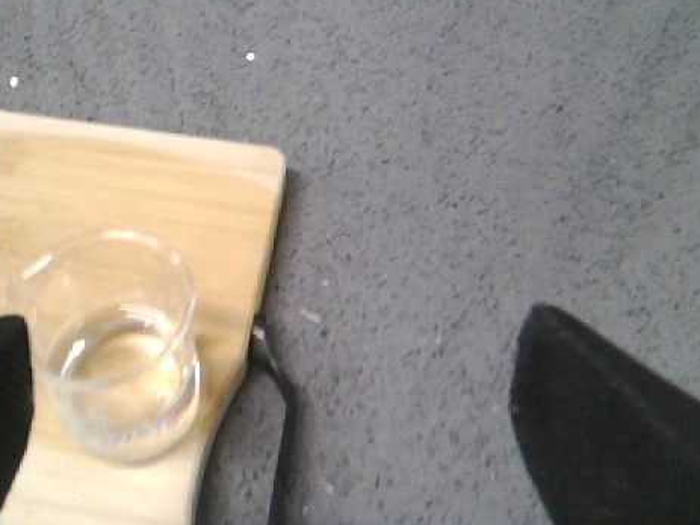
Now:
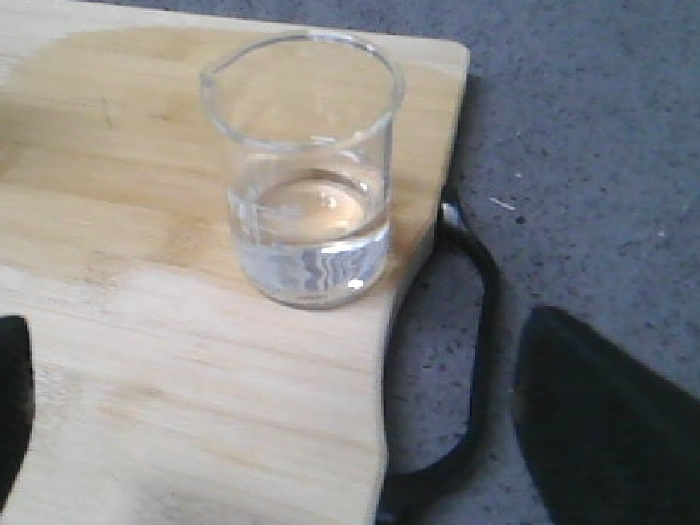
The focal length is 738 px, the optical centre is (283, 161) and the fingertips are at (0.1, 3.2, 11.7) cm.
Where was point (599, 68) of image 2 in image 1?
[401, 160]
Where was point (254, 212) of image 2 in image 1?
[70, 392]
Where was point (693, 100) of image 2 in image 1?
[476, 195]
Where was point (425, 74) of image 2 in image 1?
[244, 188]
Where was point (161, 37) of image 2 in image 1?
out of view
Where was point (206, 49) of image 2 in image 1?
[34, 160]
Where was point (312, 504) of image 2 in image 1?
out of view
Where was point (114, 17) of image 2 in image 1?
out of view
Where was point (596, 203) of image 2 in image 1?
[387, 311]
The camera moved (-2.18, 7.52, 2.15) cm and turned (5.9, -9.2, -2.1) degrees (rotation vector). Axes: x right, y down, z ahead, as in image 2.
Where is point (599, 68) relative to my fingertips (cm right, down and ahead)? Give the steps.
In image 1: (401, 160)
Lens distortion: small
Without the rotation = (401, 160) rotated by (-5.9, 9.2, 2.1) degrees = (526, 245)
Shift in y = 245 - 68 = 177 px
Pixels from centre = 245 - 161 = 84 px
Depth = (focal length × move down - pixels from centre × move ahead) / shift = (738 × 7.52 - 84 × 2.15) / 177 = (5549.76 - 180.6) / 177 = 5369.16 / 177 = 30.3 cm
Right of the camera = (x - centre x) × depth / focal length = (599 - 283) × 30.3 / 738 = 13.0 cm
Down from the camera = (y - centre y) × depth / focal length = (68 - 161) × 30.3 / 738 = -3.8 cm
Offset = (right, down, depth) - fingertips = (13.0, -3.8, 30.3) - (0.1, 3.2, 11.7) = (12.9, -7.0, 18.6) cm
Between the fingers? no
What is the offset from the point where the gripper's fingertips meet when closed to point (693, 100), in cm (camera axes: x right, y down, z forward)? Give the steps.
In image 1: (476, 195)
Lens distortion: small
Without the rotation = (476, 195) rotated by (-5.9, 9.2, 2.1) degrees = (609, 286)
Shift in y = 286 - 100 = 186 px
Pixels from centre = 286 - 161 = 125 px
Depth = (focal length × move down - pixels from centre × move ahead) / shift = (738 × 7.52 - 125 × 2.15) / 186 = (5549.76 - 268.75) / 186 = 5281.01 / 186 = 28.4 cm
Right of the camera ≈ 15.6 cm
Down from the camera ≈ -2.3 cm
Offset = (right, down, depth) - fingertips = (15.6, -2.3, 28.4) - (0.1, 3.2, 11.7) = (15.5, -5.5, 16.7) cm
Between the fingers? no
